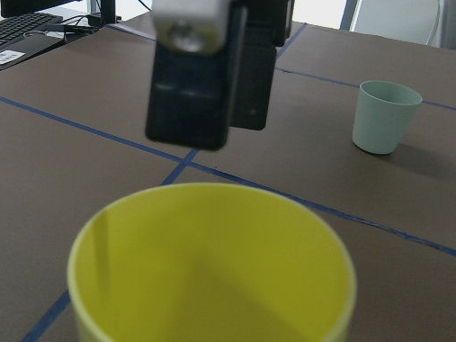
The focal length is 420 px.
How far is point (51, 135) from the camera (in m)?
0.570
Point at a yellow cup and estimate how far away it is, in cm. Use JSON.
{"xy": [192, 261], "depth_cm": 15.8}
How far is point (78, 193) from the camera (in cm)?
46.8
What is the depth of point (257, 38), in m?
0.195
